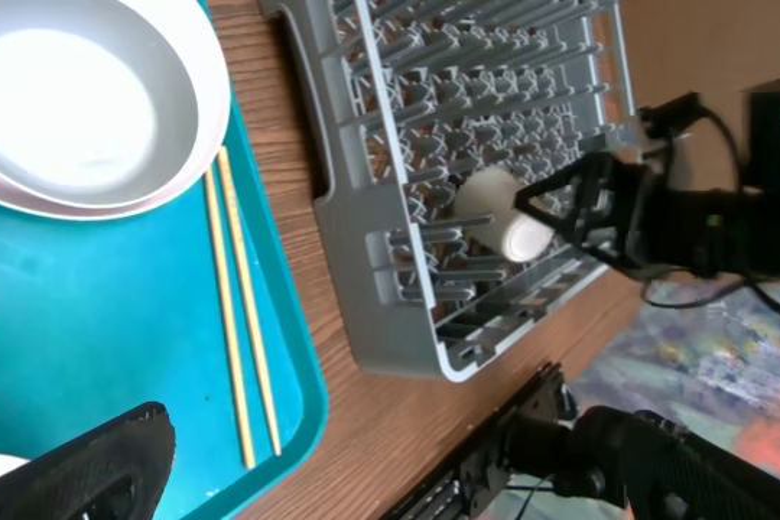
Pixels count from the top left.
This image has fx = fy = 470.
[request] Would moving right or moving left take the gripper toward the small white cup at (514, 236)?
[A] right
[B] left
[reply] A
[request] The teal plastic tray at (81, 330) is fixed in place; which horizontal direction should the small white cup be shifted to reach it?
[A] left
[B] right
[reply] A
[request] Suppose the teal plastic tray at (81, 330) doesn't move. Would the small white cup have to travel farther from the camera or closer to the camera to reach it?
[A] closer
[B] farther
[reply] A
